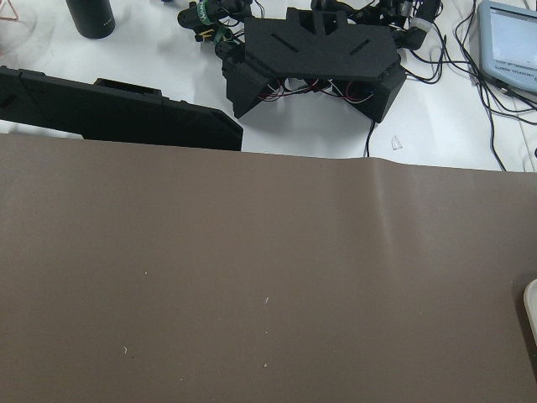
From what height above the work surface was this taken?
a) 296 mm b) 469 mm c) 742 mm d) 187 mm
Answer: b
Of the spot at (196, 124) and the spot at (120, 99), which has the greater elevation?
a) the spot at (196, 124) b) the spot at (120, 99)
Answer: b
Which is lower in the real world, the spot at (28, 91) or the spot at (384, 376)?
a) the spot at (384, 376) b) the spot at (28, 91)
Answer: a
